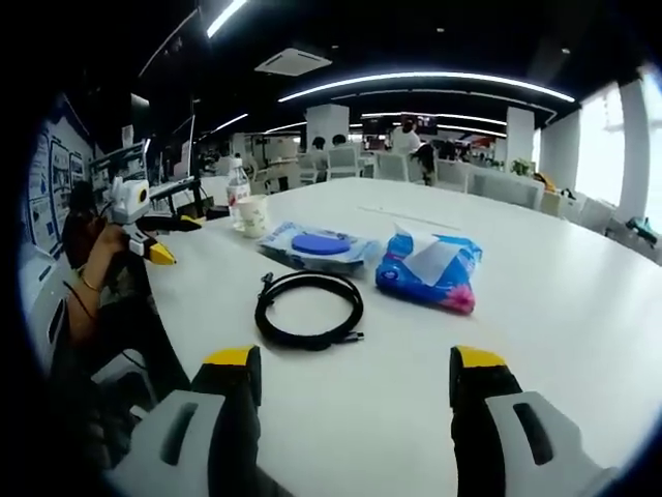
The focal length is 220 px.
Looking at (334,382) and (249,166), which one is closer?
(334,382)

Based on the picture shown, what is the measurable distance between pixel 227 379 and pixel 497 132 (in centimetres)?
556.7

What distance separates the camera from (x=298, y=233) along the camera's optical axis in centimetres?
44.0

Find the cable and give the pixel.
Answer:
(308, 309)

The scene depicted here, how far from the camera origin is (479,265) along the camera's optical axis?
13.26 inches

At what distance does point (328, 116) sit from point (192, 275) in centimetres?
491.0

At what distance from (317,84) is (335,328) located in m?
4.72

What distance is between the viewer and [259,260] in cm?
36.4

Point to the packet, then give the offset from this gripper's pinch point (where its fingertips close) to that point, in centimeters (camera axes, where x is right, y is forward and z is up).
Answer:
(316, 246), offset (-6.4, 24.3, 6.3)

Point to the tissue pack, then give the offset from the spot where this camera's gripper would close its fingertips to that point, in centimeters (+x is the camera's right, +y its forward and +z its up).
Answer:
(430, 269), offset (9.0, 12.5, 3.3)

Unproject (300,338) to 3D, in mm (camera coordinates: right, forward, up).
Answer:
(-46, 201, -85)

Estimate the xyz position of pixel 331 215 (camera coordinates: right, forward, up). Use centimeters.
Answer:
(-4.2, 58.2, 9.5)

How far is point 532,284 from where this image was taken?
0.896 feet

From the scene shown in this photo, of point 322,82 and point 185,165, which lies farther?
point 322,82

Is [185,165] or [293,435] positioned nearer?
[293,435]

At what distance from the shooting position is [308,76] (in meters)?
3.19

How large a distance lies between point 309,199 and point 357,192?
0.21 metres

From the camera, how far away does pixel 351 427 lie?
0.419 feet

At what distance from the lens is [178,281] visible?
297mm

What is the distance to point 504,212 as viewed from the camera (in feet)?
2.21
